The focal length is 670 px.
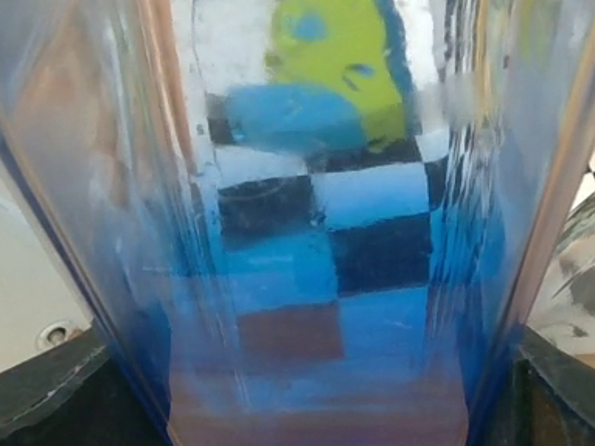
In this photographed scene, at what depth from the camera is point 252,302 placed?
0.296ft

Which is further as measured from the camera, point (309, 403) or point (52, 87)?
point (309, 403)

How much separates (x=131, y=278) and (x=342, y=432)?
0.048 metres

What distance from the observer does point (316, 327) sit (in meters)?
0.094

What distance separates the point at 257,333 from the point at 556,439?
42mm

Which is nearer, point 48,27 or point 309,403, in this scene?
point 48,27

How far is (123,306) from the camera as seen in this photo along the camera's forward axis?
0.093m

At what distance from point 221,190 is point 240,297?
0.018 meters

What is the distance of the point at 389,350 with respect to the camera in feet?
0.322

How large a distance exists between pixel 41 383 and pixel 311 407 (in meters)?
0.041

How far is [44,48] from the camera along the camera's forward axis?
0.070 metres

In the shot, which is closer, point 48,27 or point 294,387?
point 48,27

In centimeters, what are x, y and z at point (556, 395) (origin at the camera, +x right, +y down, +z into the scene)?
(3.3, 2.2, 8.3)

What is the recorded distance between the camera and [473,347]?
0.328ft

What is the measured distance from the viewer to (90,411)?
97mm

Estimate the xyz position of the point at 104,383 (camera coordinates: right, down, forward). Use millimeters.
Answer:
(-29, 24, 102)

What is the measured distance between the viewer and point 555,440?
0.255 ft
